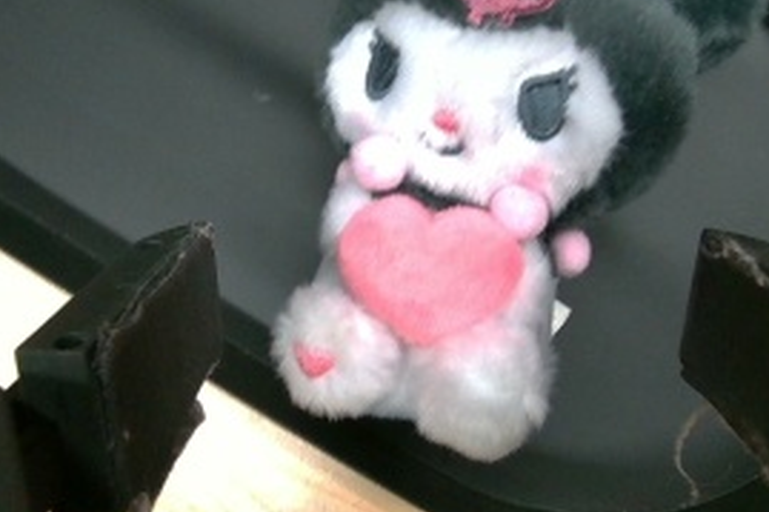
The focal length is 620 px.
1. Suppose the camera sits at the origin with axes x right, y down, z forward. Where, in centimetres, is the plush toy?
(2.5, -3.9, 10.8)
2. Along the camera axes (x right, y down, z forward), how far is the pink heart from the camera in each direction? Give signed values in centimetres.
(0.6, 0.4, 10.6)
